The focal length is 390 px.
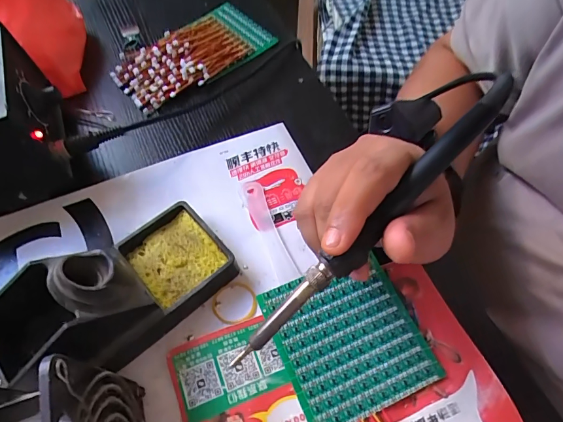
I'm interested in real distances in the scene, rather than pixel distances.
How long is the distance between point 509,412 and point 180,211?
264 millimetres

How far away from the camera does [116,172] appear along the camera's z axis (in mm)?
367

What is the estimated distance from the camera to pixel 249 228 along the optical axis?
1.048ft

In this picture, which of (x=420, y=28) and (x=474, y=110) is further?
(x=420, y=28)

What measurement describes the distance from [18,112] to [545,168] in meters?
0.39

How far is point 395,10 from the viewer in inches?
28.80

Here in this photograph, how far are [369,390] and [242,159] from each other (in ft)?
0.69

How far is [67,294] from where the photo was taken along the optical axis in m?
0.21

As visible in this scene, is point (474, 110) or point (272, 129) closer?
point (474, 110)

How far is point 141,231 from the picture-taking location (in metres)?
0.29

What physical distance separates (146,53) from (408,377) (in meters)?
0.38

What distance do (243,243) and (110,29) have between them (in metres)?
0.31

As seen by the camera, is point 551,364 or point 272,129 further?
point 272,129

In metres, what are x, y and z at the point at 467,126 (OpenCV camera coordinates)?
(0.096, -0.044, 0.201)

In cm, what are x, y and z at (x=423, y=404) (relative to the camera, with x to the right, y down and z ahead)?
(9.2, 12.5, 25.1)

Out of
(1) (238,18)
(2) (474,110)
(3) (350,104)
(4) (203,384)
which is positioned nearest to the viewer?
(2) (474,110)

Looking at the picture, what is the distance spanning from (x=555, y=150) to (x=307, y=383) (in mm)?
244

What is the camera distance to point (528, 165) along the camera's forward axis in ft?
1.02

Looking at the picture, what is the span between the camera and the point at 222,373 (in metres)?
0.26

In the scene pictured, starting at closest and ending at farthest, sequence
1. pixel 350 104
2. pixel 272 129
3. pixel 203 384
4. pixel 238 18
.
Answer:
pixel 203 384 → pixel 272 129 → pixel 238 18 → pixel 350 104

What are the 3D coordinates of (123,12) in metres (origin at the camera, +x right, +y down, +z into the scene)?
(-0.185, -0.233, 0.456)

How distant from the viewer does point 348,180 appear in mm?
189

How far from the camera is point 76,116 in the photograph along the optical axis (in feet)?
1.23
